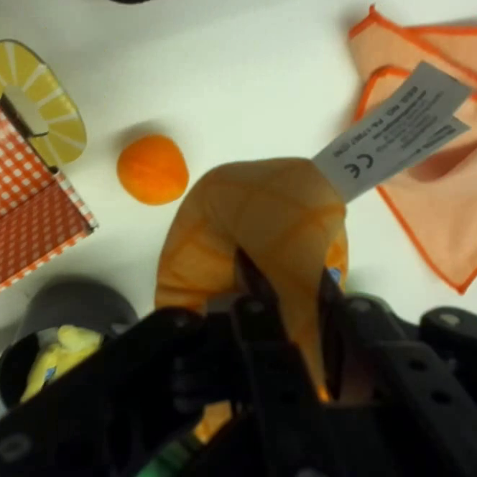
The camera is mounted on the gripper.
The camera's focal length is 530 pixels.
Question: Find the orange ball. Give the pixel, then the depth in mm.
Answer: (x=154, y=169), 397mm

Question: Can the camera see the plush right now?
Answer: Yes.

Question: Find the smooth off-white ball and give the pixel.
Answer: This photo doesn't show any smooth off-white ball.

